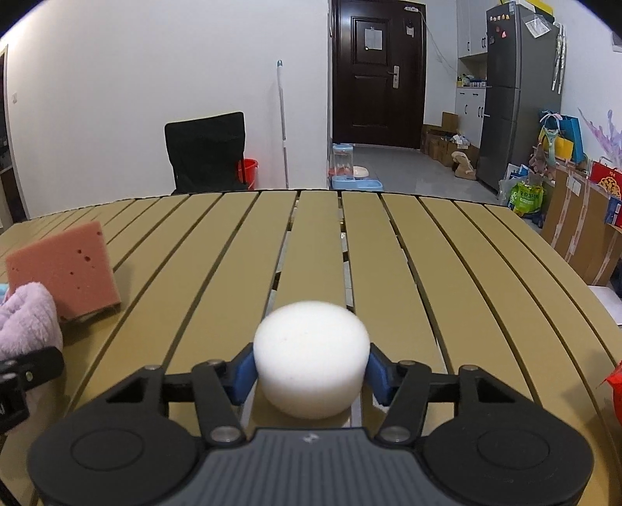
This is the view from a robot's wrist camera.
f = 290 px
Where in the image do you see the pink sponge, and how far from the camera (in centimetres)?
[66, 269], 16.1 cm

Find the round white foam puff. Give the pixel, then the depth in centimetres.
[311, 350], 11.3 cm

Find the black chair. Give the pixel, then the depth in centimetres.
[206, 148], 102.6 cm

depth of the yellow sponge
The camera can't see the yellow sponge from here.

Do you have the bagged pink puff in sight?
no

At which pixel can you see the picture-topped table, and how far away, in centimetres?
No picture-topped table in view, so I can't say.

